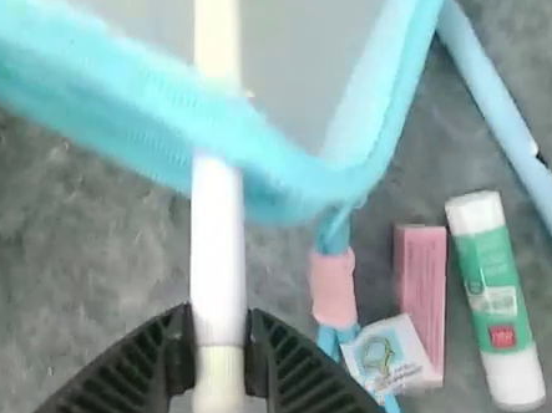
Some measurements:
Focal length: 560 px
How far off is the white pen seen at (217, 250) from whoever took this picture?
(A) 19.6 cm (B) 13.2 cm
(B) 13.2 cm
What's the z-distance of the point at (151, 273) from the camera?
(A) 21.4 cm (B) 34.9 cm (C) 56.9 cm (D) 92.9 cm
(A) 21.4 cm
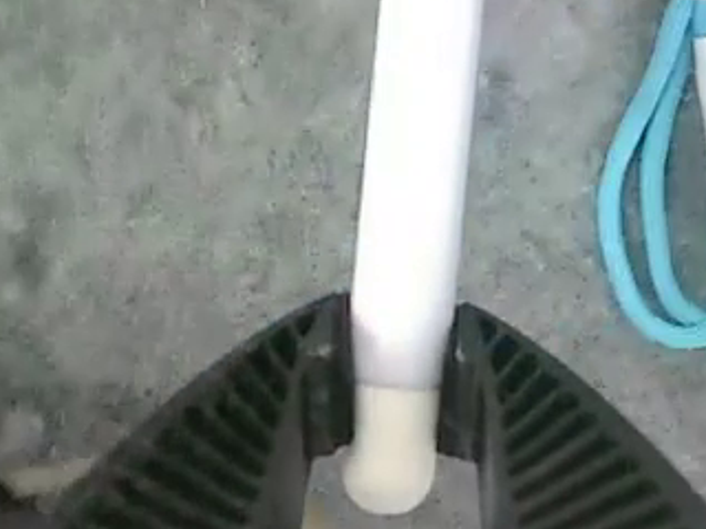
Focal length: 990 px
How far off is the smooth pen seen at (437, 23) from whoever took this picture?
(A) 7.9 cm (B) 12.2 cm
(B) 12.2 cm
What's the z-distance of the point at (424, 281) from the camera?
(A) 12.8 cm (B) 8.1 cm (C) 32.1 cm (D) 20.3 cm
(A) 12.8 cm
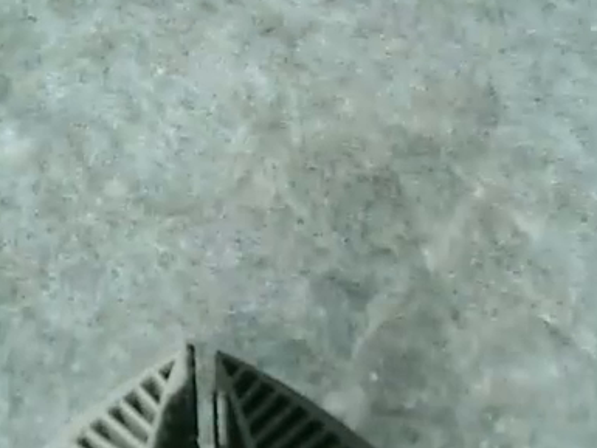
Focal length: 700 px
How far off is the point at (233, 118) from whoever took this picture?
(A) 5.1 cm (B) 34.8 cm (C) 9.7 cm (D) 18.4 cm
(D) 18.4 cm
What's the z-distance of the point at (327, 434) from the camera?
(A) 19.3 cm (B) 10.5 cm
(B) 10.5 cm
